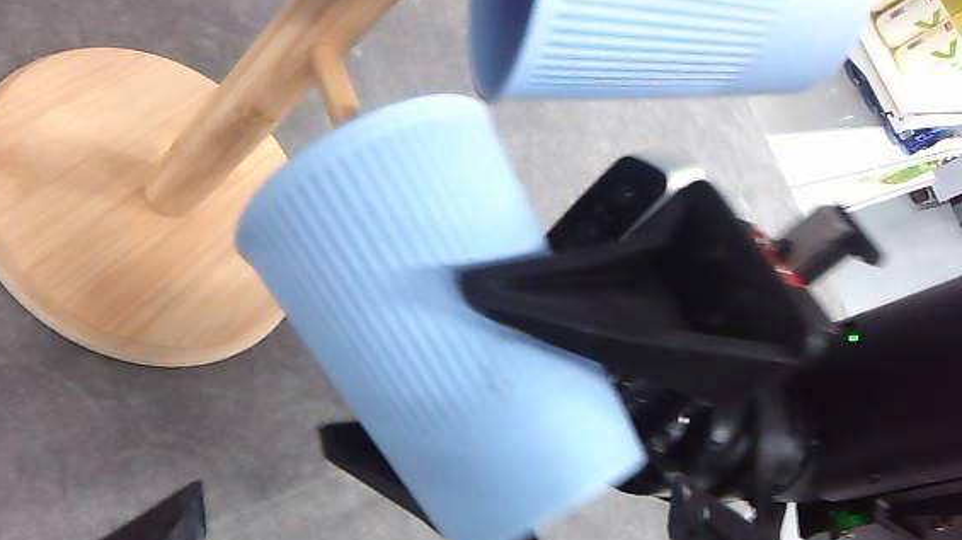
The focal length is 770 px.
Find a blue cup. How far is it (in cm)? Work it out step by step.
Position in the image: (503, 430)
Edges: (334, 132), (566, 509)
Apparent span = √((566 − 334)² + (509 − 132)²) = 443 px
Real span ≈ 10.6 cm
Depth = focal length × real span / apparent span = 770 × 10.6 / 443 = 18.4 cm
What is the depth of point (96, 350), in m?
0.311
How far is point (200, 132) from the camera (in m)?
0.273
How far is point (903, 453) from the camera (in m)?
0.230
